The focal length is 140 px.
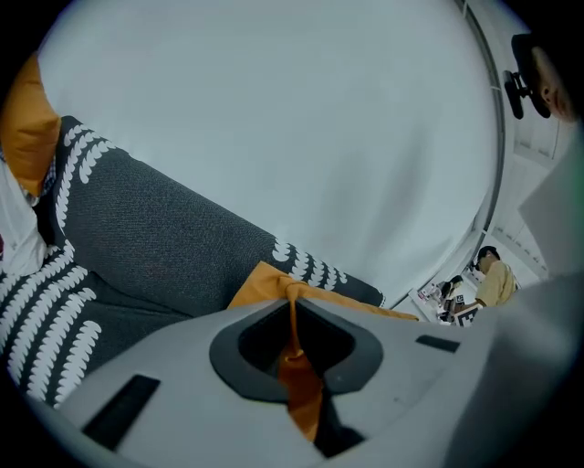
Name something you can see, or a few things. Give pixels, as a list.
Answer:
- backrest [154,238]

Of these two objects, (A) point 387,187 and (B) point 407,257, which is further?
(B) point 407,257

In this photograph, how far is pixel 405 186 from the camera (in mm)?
384

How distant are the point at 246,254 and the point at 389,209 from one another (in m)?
0.476

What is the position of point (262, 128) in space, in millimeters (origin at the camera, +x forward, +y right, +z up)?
(235, -53, 206)

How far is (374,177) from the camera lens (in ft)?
1.129

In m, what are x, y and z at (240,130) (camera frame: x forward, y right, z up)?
(0.227, -0.096, 0.200)

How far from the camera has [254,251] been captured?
0.942ft

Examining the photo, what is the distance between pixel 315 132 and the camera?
0.260 metres

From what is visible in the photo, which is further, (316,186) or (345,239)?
(345,239)

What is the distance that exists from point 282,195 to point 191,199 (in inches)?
7.73

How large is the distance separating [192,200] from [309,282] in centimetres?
34.6

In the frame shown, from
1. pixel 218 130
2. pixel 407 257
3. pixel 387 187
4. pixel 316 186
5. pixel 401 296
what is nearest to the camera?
pixel 218 130

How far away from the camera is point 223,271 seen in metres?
0.253

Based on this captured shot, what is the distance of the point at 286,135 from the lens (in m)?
0.252

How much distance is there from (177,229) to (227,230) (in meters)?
0.097

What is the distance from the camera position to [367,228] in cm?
43.1

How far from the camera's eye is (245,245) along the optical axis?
0.280 m
